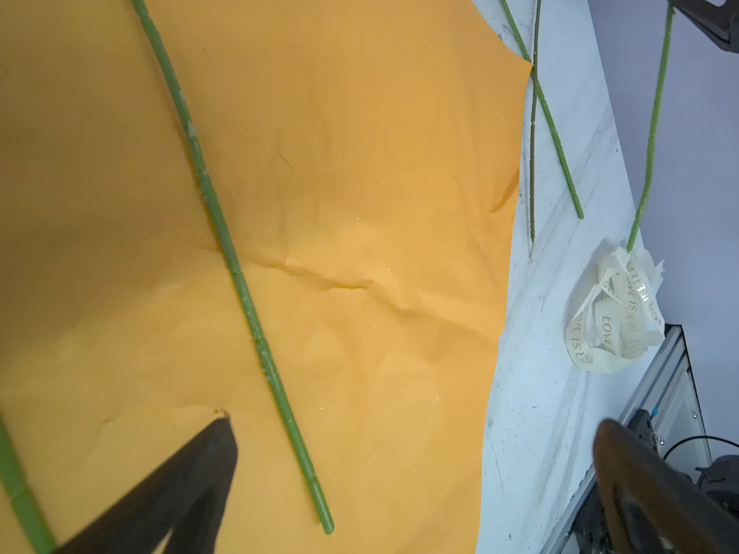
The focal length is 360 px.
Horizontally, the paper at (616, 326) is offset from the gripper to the right.
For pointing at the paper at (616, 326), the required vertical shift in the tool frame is down.
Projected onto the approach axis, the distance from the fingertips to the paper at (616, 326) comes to 260 millimetres.
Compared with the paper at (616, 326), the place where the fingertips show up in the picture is lower.
